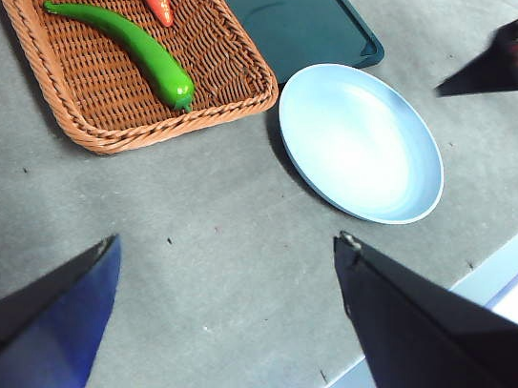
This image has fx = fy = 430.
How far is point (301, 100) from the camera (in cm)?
47.0
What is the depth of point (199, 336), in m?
0.32
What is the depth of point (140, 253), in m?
0.33
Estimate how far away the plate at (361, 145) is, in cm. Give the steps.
Actual span ≈ 19.6 cm
Opposite edges: (291, 76), (428, 214)
Span in pixels = √((428 - 291)² + (214 - 76)²) = 194 px
Depth = focal length × actual span / span in pixels = 430 × 19.6 / 194 = 43.4 cm
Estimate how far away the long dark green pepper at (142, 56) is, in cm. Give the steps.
Actual span ≈ 14.0 cm
Opposite edges: (72, 2), (193, 96)
Span in pixels = √((193 - 72)² + (96 - 2)²) = 153 px
Depth = focal length × actual span / span in pixels = 430 × 14.0 / 153 = 39.3 cm
